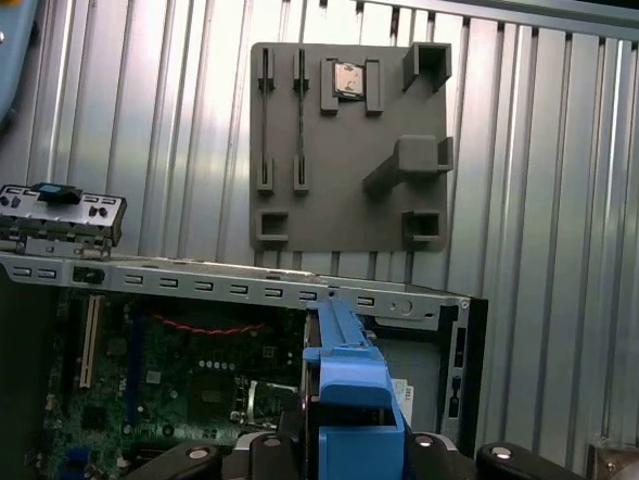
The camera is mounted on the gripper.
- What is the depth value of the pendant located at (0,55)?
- 39.9 cm
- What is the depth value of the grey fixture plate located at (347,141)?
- 44.8 cm
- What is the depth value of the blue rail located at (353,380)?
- 10.9 cm
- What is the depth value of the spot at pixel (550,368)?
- 46.6 cm
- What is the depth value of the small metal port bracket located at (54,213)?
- 30.3 cm
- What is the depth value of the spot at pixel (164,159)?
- 44.2 cm
